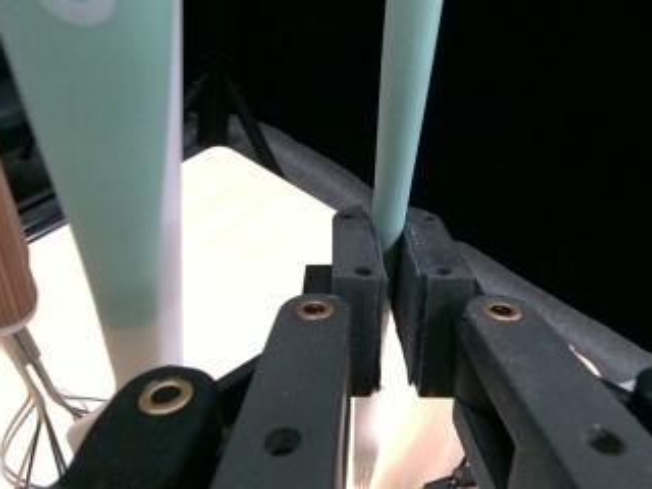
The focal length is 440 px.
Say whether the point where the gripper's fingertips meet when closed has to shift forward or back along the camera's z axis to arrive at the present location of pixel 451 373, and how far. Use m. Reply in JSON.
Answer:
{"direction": "back", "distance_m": 0.023}

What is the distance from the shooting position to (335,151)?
164.9 centimetres

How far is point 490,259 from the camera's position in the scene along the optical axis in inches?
59.82

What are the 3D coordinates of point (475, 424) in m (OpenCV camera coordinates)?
(0.027, 0.032, 0.076)

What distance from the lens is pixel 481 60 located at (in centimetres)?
112.2

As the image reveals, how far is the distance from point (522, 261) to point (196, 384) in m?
1.487

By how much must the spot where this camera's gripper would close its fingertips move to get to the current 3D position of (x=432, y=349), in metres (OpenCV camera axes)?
(0.004, 0.019, -0.025)

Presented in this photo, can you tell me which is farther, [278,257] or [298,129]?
[298,129]

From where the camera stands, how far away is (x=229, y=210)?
57.1cm

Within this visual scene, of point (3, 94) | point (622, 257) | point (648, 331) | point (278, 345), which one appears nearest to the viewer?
point (278, 345)

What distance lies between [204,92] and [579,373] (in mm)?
1615

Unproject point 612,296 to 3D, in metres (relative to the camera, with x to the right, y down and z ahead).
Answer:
(0.883, 0.160, 1.302)

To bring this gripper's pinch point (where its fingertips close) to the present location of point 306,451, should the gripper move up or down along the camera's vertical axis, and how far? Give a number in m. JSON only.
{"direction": "down", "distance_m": 0.021}

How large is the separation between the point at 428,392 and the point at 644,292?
147.8 cm

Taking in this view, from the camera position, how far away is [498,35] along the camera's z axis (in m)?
1.068

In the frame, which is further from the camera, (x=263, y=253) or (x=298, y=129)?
(x=298, y=129)

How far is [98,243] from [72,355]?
1.282 feet

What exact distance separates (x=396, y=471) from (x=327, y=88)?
1349 mm

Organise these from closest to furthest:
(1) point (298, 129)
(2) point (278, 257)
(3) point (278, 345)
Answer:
(3) point (278, 345)
(2) point (278, 257)
(1) point (298, 129)

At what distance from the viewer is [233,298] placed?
0.479 meters

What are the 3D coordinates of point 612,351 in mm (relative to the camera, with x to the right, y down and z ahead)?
(933, 349, 1375)

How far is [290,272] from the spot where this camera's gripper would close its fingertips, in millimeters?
417

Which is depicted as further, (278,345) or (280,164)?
(280,164)

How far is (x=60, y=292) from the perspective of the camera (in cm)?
44.1

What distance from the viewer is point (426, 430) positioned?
0.420 metres

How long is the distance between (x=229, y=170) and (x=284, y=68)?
106.7cm

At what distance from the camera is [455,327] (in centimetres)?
8.3
